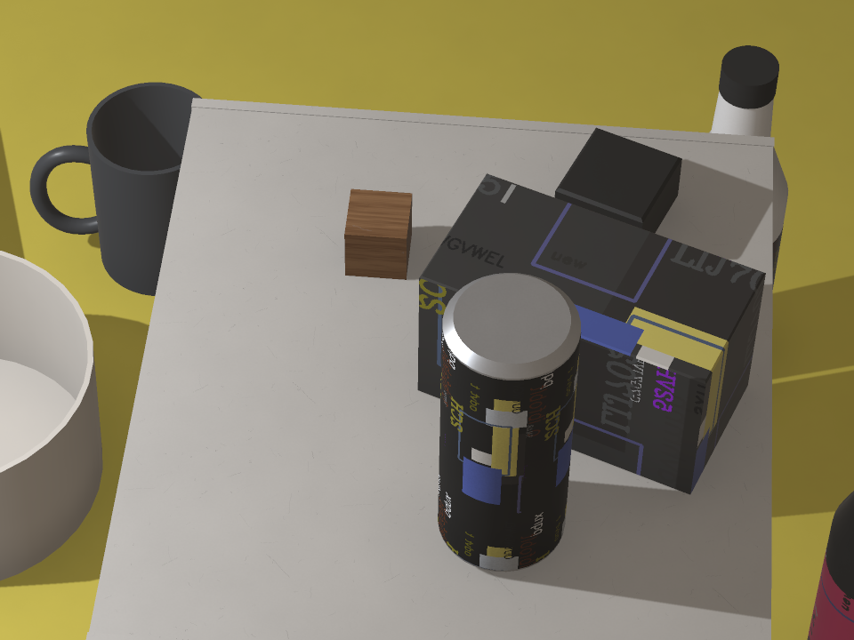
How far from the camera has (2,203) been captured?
5.451 ft

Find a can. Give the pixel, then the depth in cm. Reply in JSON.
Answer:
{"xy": [506, 420], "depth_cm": 104.1}

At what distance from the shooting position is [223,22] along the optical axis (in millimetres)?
1766

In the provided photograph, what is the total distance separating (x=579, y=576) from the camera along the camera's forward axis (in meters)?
1.122

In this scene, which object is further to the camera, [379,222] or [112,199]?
[112,199]

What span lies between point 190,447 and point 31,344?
0.414m

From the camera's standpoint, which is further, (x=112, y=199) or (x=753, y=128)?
(x=112, y=199)

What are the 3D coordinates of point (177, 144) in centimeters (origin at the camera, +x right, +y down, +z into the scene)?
(-14.8, -10.4, 161.5)

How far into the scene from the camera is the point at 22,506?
1.443 metres

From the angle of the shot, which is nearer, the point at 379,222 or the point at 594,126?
the point at 379,222

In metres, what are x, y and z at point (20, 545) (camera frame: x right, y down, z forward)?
(-0.219, 0.121, 1.467)

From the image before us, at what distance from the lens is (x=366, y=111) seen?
1.294 meters

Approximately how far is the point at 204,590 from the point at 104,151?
1.745 feet

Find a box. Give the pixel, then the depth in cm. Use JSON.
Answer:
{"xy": [633, 318], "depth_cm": 111.3}

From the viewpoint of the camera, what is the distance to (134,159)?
162.2cm

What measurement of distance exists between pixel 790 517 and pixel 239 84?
0.465m

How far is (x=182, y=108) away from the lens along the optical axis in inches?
62.58

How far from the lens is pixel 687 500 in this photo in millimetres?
1148

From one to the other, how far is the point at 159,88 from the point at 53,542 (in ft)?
0.909
